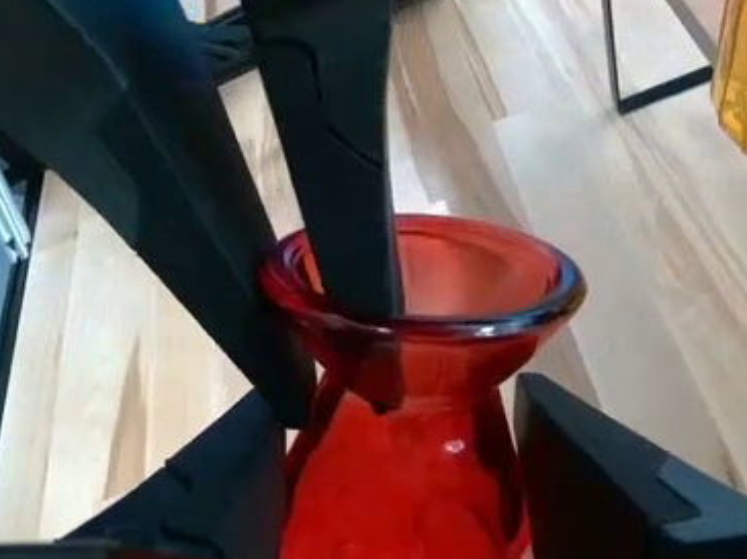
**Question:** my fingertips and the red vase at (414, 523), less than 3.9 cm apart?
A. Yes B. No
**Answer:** A.

